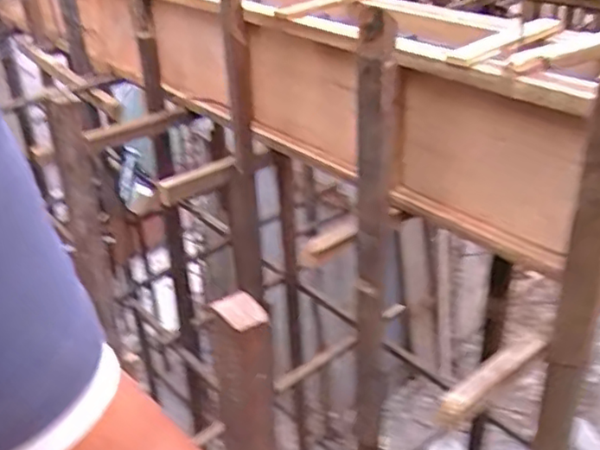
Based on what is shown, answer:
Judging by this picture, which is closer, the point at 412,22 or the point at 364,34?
the point at 364,34

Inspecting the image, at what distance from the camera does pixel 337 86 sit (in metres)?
1.68

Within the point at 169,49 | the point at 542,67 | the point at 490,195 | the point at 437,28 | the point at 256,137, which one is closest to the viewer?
the point at 542,67

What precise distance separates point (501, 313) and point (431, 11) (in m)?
1.00

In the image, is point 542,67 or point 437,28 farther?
point 437,28

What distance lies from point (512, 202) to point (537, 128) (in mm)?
222

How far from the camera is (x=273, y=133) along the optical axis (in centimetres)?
191.7

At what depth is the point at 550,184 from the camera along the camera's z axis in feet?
4.26

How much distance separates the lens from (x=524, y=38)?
1.36 meters

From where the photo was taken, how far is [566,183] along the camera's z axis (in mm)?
1263

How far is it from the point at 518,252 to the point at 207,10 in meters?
1.25

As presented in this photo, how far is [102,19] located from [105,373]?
8.629 feet

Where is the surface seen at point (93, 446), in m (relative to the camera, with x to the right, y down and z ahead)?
(-0.076, 0.081, 0.232)

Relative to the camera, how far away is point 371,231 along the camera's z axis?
147.2cm

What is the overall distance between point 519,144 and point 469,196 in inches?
9.22

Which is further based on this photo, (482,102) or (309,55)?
(309,55)

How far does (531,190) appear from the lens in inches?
53.05

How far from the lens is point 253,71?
190.1 centimetres

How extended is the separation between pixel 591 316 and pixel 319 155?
936 mm

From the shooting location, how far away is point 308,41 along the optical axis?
5.694 feet

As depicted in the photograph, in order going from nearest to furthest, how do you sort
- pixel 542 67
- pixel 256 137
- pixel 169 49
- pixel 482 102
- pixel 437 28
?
1. pixel 542 67
2. pixel 482 102
3. pixel 437 28
4. pixel 256 137
5. pixel 169 49

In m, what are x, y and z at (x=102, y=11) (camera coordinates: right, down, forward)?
(-0.813, -0.879, 2.540)

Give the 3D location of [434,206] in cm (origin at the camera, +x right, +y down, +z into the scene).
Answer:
(32.1, -4.4, 152.0)
